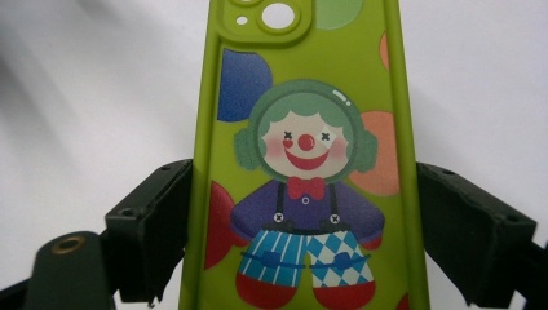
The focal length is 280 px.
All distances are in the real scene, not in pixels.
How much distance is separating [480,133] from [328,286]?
16.2 cm

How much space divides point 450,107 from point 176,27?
0.691ft

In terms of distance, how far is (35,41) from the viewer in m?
0.226

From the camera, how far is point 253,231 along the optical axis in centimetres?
7.8

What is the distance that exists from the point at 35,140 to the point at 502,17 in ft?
1.148

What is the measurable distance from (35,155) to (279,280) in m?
0.202

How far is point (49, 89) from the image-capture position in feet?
0.683

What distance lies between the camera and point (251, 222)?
0.079m

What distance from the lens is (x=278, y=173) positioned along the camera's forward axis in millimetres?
83

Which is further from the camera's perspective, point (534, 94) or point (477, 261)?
point (534, 94)

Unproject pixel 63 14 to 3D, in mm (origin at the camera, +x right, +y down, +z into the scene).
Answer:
(-177, -118, 235)

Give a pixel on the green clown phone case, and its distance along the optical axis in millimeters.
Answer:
(310,169), 83 millimeters

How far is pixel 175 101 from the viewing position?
0.650ft

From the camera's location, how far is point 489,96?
0.186 meters

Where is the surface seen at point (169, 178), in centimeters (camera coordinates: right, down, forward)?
(-2.8, 0.6, 7.5)

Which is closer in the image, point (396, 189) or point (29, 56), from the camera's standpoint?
point (396, 189)

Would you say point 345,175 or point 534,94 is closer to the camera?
point 345,175

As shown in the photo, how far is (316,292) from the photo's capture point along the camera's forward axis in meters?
0.075
